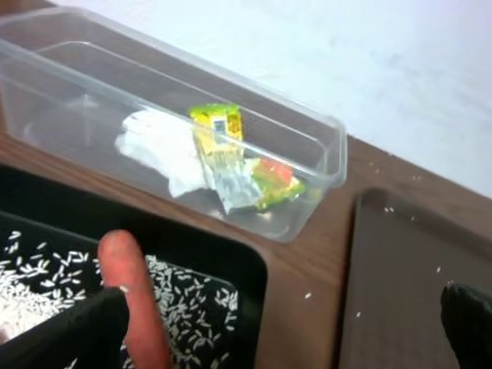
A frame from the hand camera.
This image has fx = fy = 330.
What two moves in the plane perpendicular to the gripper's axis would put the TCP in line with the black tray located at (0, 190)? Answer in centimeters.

Left by 21.0 centimetres and down by 3.8 centimetres

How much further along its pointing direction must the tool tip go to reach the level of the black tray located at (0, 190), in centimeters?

~14.5 centimetres

